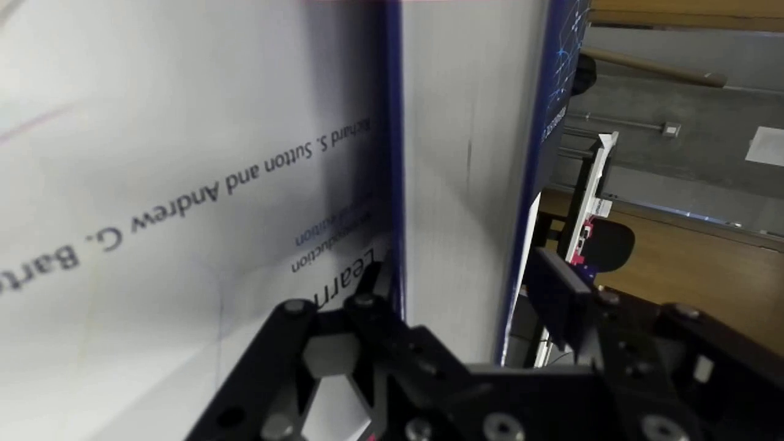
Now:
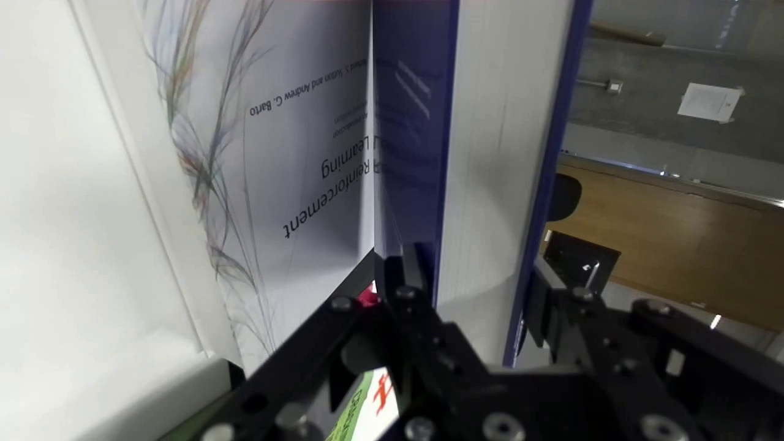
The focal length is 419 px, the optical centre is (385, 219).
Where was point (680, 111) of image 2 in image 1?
[748, 157]
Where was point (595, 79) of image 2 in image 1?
[648, 122]
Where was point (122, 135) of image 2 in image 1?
out of view
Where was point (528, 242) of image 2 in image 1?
moved
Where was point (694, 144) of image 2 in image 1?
[765, 193]
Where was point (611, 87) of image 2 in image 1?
[667, 130]
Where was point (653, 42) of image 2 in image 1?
[712, 83]
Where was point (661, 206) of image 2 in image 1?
[727, 259]
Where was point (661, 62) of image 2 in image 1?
[724, 104]
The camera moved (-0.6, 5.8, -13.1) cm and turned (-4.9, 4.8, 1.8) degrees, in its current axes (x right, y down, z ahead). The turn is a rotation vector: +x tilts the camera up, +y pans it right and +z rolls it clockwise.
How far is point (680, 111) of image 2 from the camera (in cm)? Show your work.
Match in image 1: (748, 157)
Lens distortion: small
Corrected for the turn = (748, 157) rotated by (4.9, -4.8, -1.8) degrees = (693, 115)
Shift in x = 693 − 680 = 13 px
Pixels from centre = 693 − 385 = 308 px
Depth = (focal length × move right − pixels from centre × move ahead) ÷ shift = (419 × (-0.6) − 308 × (-13.1)) ÷ 13 = (-251.4 − (-4034.8)) ÷ 13 = 3783.4 ÷ 13 = 291.0 cm
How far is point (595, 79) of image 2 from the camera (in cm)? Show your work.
Match in image 1: (648, 122)
Lens distortion: small
Corrected for the turn = (648, 122) rotated by (4.9, -4.8, -1.8) degrees = (603, 81)
Shift in x = 603 − 595 = 8 px, too small to triangulate
Depth ≈ 311.4 cm
